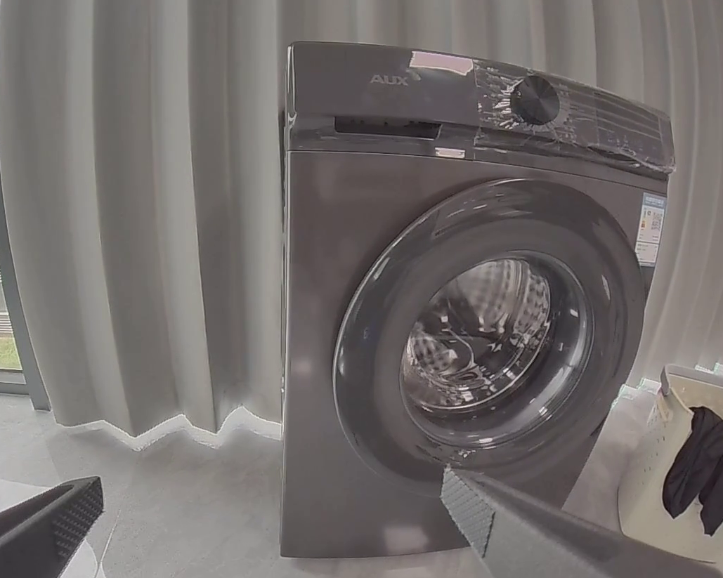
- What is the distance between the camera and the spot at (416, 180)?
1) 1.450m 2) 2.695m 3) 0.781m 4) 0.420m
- 4) 0.420m
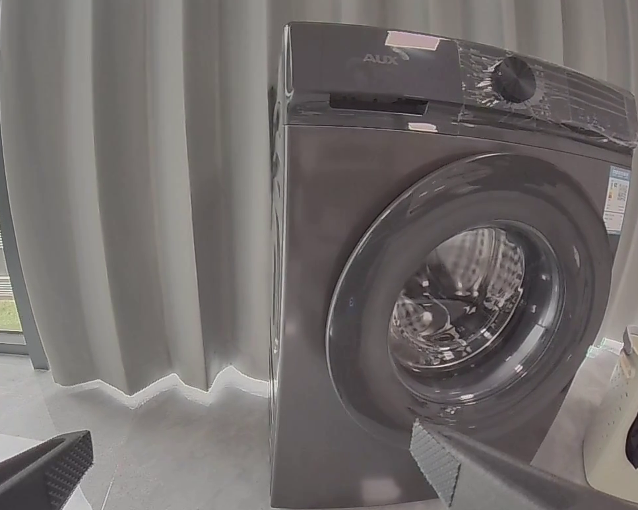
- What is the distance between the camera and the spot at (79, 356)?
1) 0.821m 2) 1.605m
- 1) 0.821m
